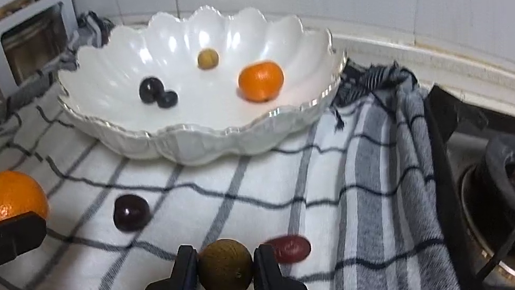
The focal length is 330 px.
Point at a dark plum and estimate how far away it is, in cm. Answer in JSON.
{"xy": [131, 213], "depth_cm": 21.9}
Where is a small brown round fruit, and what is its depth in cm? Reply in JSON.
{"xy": [226, 268], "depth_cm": 11.3}
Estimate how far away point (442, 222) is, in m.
0.164
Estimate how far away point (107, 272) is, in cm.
20.1
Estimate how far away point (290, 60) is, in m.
0.365
